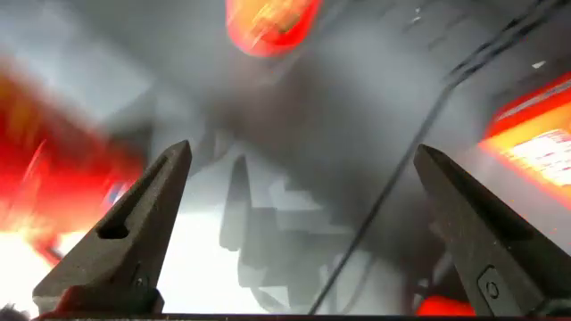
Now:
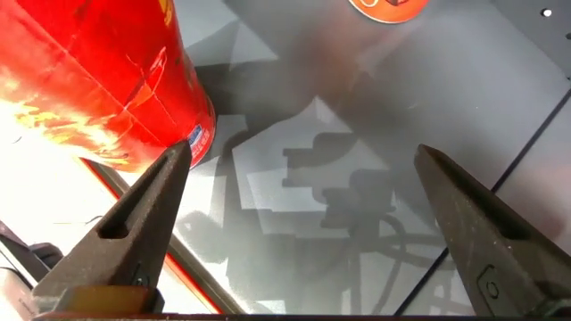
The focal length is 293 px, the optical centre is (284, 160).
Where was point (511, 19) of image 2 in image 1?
[398, 42]
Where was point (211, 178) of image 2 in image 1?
hidden
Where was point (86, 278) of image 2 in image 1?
on the gripper
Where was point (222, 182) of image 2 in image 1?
hidden
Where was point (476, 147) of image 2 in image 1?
[383, 157]
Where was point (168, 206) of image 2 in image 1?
on the gripper
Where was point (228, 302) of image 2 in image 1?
out of view
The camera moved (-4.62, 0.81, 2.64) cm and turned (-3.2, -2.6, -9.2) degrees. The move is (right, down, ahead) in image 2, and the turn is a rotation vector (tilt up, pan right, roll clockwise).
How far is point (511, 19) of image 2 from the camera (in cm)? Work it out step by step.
In image 1: (398, 42)
Lens distortion: small
With the camera's turn undone = (398, 42) rotated by (3.2, 2.6, 9.2) degrees = (436, 42)
Parallax in x = 436 − 511 = -75 px
Pixels from centre = 436 − 284 = 152 px
Depth = (focal length × move right − pixels from centre × move ahead) / parallax = (293 × (-4.62) − 152 × 2.64) / (-75) = (-1353.66 − 401.28) / (-75) = -1754.94 / (-75) = 23.4 cm
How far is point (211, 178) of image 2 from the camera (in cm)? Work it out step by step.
In image 1: hidden, so can't triangulate
Estimated depth ≈ 17.9 cm
